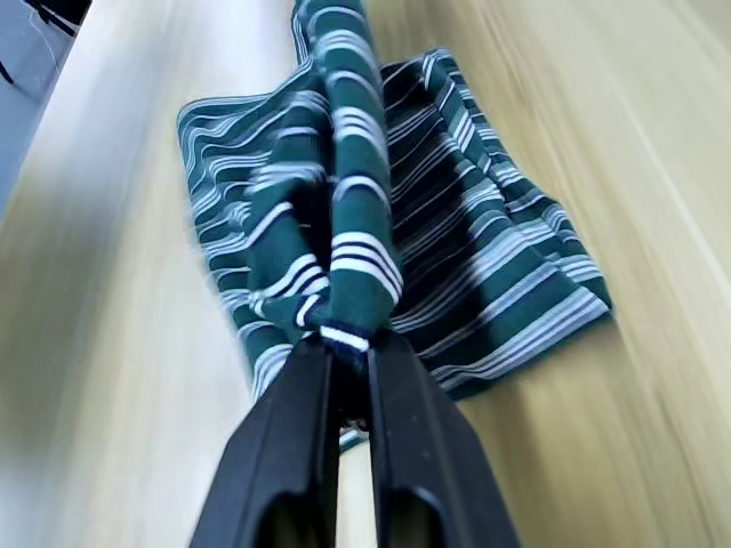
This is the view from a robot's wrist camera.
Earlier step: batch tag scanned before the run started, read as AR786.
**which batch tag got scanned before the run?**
The batch tag scanned was AR786.

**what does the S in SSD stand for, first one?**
Solid

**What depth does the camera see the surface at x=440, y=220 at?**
about 0.165 m

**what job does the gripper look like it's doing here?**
Picking up or folding striped fabric

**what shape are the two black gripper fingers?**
They're long and taper toward the tips.

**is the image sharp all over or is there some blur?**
There's some blur, and the tabletop looks soft and smeared in places.

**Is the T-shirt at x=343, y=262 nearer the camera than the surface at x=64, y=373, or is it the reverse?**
the T-shirt at x=343, y=262

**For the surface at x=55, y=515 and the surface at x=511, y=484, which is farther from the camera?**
the surface at x=55, y=515

